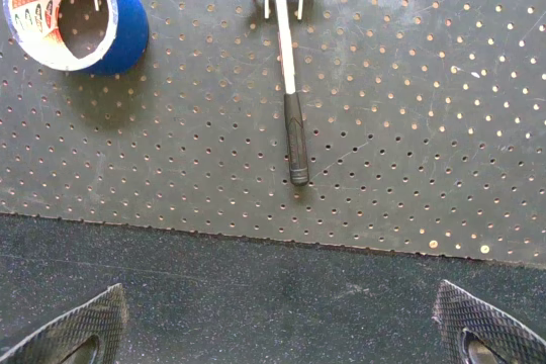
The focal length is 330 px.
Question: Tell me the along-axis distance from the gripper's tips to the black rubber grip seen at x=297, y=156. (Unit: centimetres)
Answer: 21.8 cm

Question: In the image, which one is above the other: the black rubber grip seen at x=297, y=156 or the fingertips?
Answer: the black rubber grip seen at x=297, y=156

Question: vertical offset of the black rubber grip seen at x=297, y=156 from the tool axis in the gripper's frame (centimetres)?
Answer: down: 5.1 cm

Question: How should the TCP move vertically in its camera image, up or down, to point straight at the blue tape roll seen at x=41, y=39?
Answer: up

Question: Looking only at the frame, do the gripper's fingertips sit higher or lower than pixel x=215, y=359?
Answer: higher

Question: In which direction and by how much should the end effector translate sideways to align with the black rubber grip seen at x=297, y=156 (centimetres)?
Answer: right: 1.2 cm

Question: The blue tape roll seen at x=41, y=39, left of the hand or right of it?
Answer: left

